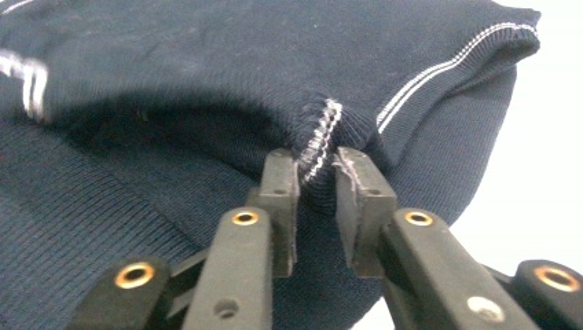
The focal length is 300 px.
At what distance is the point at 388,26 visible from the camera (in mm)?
238

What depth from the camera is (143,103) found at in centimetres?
16.6

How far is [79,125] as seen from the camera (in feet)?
0.597

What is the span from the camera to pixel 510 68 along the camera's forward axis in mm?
200

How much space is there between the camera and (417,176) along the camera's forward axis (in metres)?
0.158

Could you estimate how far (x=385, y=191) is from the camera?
0.077m

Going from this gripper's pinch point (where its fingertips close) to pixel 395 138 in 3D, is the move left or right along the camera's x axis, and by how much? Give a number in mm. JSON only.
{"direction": "right", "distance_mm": 48}

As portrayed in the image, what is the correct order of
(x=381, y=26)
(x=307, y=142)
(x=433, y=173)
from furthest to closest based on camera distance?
(x=381, y=26) → (x=433, y=173) → (x=307, y=142)

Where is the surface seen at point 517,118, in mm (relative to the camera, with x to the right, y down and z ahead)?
(152, -31, 199)

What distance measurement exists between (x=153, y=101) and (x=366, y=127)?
0.385 feet

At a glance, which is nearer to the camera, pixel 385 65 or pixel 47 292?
pixel 47 292

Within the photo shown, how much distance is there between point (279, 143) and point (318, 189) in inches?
1.37

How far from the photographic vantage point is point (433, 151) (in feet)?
0.550

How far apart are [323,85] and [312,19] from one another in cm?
9.7

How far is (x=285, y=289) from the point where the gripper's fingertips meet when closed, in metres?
0.042

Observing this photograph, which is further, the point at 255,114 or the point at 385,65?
the point at 385,65

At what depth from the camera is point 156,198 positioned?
0.148m

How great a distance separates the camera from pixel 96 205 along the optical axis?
150mm

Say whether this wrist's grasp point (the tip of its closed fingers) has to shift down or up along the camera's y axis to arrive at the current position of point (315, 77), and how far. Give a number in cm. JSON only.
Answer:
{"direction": "up", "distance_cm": 6.4}

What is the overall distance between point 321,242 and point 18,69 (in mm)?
240

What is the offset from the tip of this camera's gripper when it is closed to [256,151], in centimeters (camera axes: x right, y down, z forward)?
(-2.6, -1.3, 3.6)

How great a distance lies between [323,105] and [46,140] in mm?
176

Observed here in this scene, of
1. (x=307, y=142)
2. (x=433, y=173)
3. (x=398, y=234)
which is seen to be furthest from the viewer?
(x=433, y=173)

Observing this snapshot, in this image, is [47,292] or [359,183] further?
[47,292]

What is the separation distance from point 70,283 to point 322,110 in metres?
0.128

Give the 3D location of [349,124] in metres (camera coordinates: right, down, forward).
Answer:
(0.022, -0.015, 0.112)

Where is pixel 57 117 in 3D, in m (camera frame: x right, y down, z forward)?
(-0.144, -0.029, 0.183)
